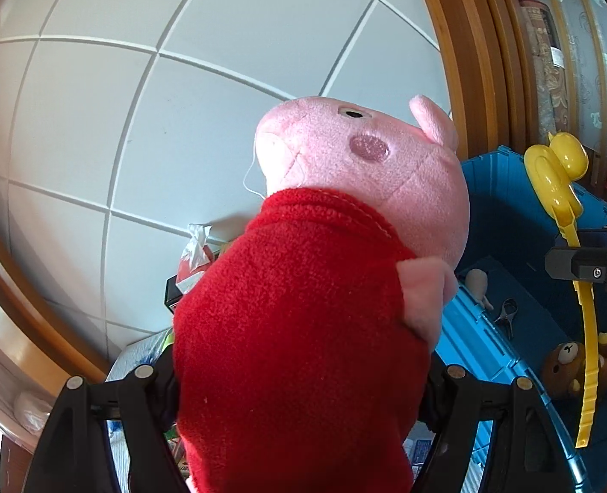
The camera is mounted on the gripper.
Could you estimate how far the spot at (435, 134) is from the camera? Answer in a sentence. The camera sees the spot at (435, 134) at a depth of 9.5 cm.
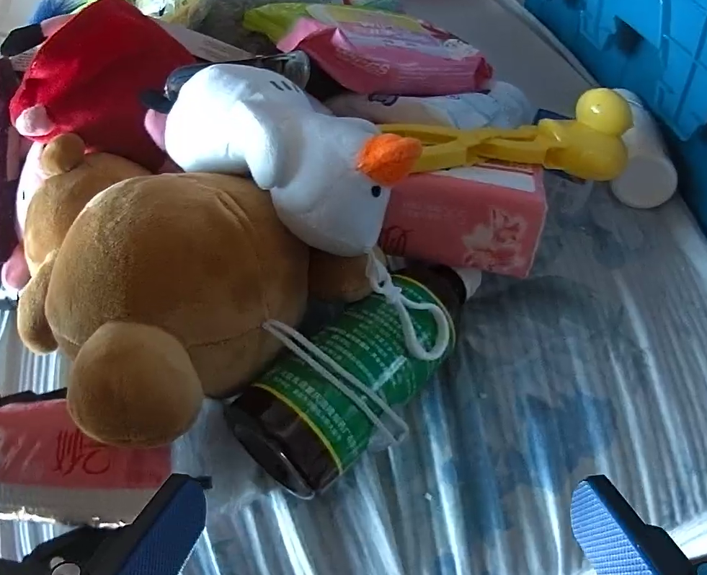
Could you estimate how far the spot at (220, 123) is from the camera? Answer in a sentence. The camera sees the spot at (220, 123) at a depth of 16.0 cm.
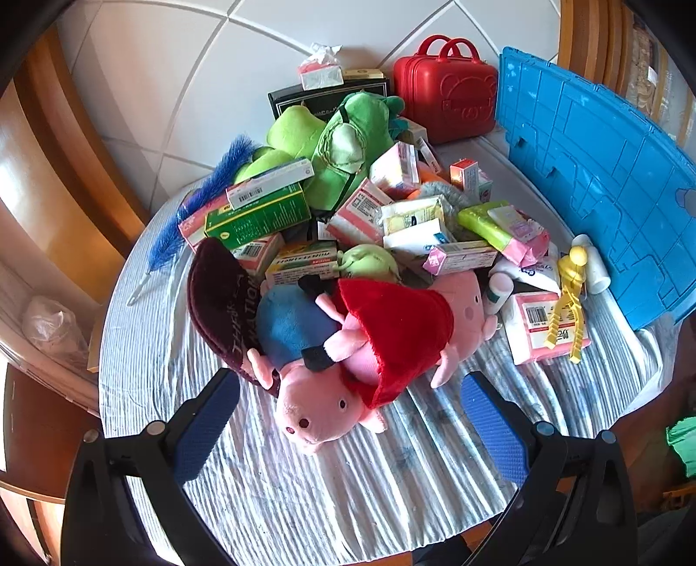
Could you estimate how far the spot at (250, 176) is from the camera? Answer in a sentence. The camera sees the spot at (250, 176) at a depth of 38.2 cm.
